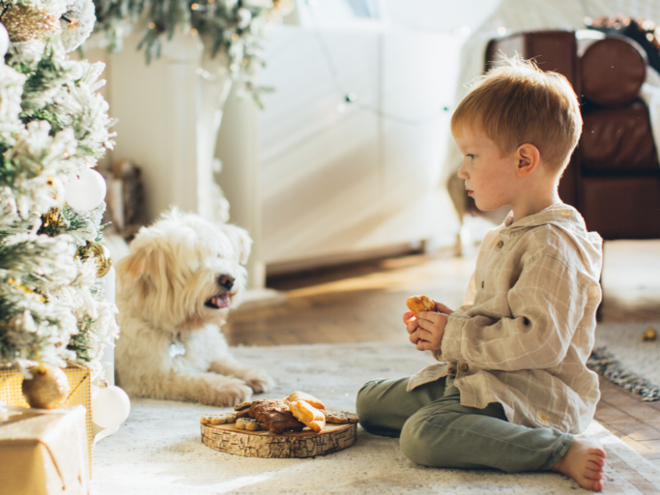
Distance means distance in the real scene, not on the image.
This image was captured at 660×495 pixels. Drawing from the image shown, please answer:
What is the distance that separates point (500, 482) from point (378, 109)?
103 inches

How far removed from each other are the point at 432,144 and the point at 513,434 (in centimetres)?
283

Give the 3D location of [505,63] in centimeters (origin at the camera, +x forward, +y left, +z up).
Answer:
(265, -57, 60)

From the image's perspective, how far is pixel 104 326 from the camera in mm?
1400

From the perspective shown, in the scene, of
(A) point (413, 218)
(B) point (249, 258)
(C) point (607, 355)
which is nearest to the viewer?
(C) point (607, 355)

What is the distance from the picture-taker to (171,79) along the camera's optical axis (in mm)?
2920

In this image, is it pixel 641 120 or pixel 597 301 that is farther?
pixel 641 120

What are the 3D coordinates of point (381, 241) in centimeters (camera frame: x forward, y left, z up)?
(390, -24, 3)

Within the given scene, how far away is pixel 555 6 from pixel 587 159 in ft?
4.74

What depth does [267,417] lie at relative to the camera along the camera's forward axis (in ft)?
4.91

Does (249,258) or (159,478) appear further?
(249,258)

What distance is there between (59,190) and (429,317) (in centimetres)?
67

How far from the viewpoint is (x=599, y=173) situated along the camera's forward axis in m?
2.62

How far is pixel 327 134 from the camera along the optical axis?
3572 millimetres

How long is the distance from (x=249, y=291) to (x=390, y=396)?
167 centimetres

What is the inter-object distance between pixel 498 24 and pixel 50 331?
308 cm

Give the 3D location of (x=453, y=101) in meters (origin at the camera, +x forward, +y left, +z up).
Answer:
(3.69, -0.56, 0.66)

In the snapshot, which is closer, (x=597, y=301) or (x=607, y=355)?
(x=597, y=301)

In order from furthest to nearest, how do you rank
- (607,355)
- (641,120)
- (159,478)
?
1. (641,120)
2. (607,355)
3. (159,478)

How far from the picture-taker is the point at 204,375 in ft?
6.22

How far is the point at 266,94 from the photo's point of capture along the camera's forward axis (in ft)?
10.8

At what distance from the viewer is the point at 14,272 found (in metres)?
1.16

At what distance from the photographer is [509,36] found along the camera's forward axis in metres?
2.72
